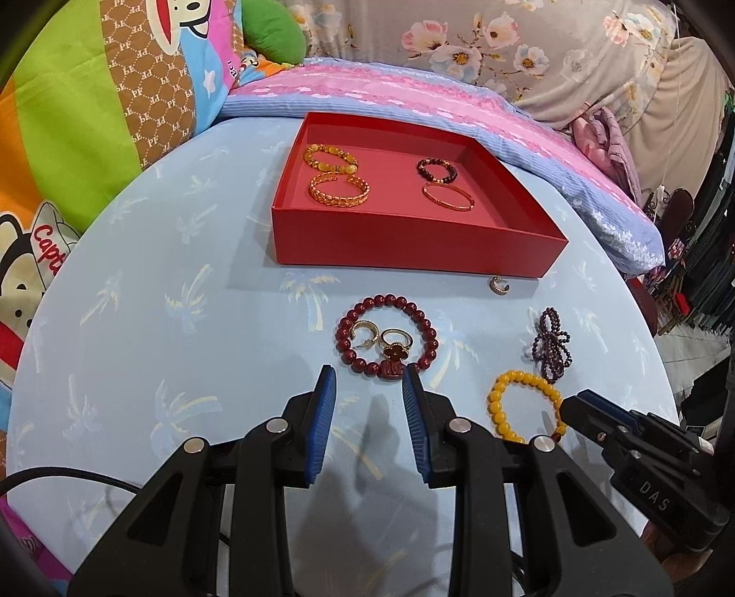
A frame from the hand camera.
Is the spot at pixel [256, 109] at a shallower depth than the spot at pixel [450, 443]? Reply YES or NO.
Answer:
NO
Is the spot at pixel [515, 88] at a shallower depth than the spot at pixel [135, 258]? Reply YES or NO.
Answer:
NO
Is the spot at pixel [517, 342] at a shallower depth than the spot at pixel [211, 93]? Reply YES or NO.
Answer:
YES
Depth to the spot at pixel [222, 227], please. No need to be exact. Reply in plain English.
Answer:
I'd estimate 9 inches.
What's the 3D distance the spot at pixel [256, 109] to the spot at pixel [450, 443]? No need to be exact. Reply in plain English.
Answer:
Approximately 22 inches.
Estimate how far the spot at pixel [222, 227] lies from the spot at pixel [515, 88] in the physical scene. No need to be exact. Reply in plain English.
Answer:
My estimate is 54 inches.
